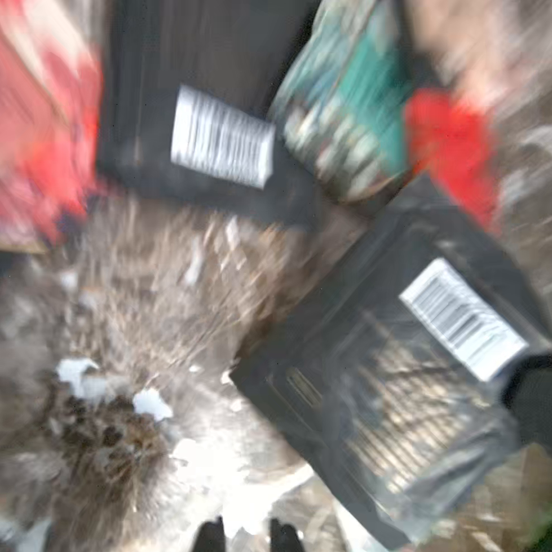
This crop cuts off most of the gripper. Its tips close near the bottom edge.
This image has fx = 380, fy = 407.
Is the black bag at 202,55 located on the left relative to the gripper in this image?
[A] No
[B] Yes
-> [B] Yes
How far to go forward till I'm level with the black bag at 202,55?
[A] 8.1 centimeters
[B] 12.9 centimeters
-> [A] 8.1 centimeters
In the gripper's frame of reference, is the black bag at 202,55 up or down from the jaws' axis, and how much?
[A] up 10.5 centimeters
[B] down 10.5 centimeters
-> [A] up 10.5 centimeters
